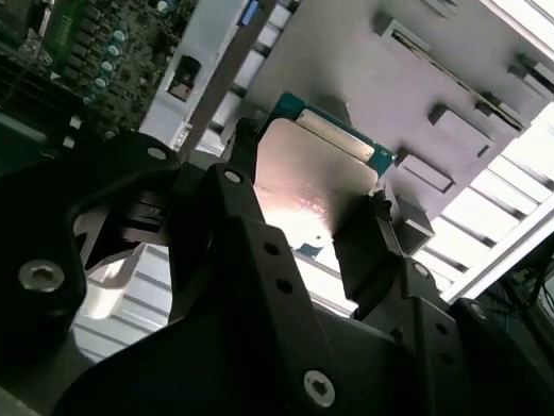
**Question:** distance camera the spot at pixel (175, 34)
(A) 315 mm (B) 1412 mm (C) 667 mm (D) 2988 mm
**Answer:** (A) 315 mm

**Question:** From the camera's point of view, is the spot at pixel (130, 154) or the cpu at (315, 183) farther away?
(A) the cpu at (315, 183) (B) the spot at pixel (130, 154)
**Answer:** (A) the cpu at (315, 183)

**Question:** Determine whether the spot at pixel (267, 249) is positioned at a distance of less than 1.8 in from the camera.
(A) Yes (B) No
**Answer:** (B) No

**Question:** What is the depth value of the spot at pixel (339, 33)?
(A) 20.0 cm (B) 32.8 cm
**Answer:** (B) 32.8 cm

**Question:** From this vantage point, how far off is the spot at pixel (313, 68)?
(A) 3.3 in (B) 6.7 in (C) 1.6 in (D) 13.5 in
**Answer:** (D) 13.5 in

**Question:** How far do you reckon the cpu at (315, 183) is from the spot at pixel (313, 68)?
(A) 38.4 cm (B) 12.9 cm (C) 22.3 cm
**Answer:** (C) 22.3 cm

